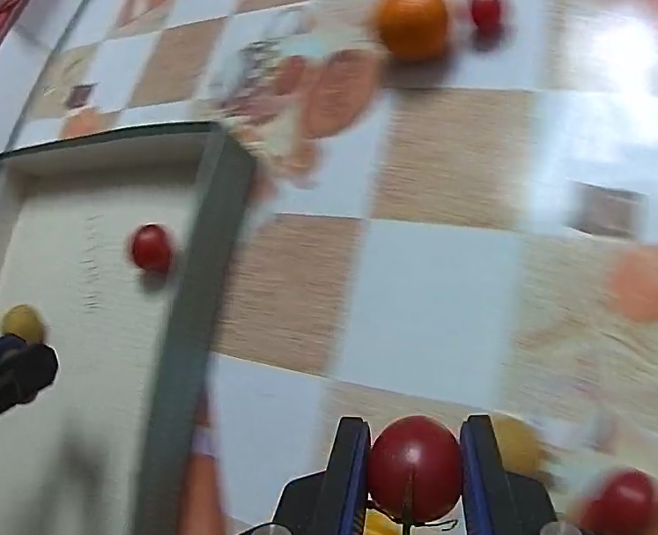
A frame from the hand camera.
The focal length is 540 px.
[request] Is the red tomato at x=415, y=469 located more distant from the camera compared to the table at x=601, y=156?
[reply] nope
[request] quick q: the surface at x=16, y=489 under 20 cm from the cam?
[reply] nope
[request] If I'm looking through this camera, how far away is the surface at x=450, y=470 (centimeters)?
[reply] 10.1 cm
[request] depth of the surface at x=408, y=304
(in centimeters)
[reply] 20.1 cm
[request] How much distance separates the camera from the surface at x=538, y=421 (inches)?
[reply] 6.6 in
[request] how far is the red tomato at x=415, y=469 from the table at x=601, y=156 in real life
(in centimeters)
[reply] 14.7 cm
